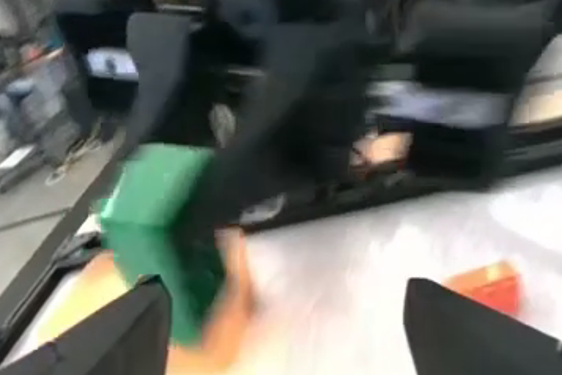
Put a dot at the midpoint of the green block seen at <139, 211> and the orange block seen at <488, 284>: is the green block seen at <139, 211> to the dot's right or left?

left

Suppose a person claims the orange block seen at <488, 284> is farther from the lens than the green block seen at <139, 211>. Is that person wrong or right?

right

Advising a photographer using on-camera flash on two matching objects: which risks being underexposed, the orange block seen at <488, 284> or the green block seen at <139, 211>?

the orange block

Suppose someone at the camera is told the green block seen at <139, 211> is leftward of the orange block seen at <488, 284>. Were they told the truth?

yes

